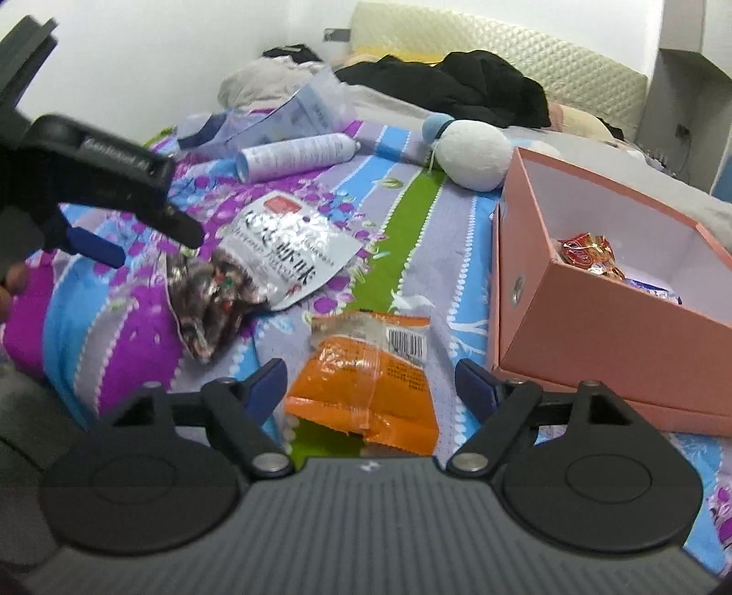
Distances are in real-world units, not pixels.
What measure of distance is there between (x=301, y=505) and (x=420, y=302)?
269 millimetres

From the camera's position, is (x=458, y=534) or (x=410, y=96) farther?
(x=410, y=96)

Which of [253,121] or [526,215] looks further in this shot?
[253,121]

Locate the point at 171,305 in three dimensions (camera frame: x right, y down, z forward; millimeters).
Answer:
(-146, 16, 218)

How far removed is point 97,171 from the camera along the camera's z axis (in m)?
0.12

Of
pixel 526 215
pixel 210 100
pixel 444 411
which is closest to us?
pixel 444 411

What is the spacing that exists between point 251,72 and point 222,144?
626 mm

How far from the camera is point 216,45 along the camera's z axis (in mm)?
1244

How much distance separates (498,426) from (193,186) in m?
0.49

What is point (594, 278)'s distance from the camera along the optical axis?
0.517ft

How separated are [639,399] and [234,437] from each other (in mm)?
270

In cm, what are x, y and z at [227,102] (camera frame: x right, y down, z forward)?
(-51.9, -65.7, 102.5)

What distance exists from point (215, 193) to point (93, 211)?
18.2cm

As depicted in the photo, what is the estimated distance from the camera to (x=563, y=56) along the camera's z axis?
137.2cm

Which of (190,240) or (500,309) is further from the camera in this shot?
(500,309)

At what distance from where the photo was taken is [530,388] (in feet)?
0.28

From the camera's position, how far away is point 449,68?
2.836 feet

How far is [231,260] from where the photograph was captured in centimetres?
26.0

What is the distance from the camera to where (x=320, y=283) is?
28.7 cm

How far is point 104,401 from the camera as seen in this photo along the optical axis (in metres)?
0.19

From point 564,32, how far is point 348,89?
1.65 meters

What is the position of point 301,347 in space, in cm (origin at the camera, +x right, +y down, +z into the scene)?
(-5.1, 4.7, 24.5)

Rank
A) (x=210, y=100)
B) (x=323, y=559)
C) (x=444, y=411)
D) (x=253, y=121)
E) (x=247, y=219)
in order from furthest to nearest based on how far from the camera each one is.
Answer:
(x=210, y=100)
(x=253, y=121)
(x=247, y=219)
(x=444, y=411)
(x=323, y=559)
